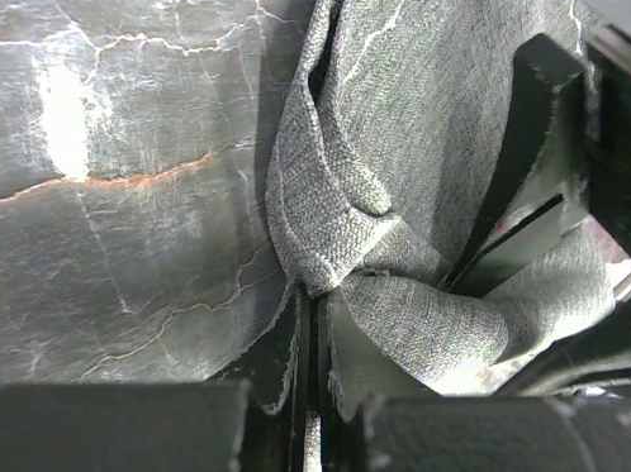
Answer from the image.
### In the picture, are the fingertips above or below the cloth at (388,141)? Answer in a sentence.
In the picture, the fingertips are below the cloth at (388,141).

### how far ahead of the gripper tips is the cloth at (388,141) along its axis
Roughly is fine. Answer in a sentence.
The fingertips would come level with the cloth at (388,141) after a forward move of 4 centimeters.

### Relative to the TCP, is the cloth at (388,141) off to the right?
yes

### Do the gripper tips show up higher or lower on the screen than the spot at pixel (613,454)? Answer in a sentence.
The gripper tips are higher in the picture.

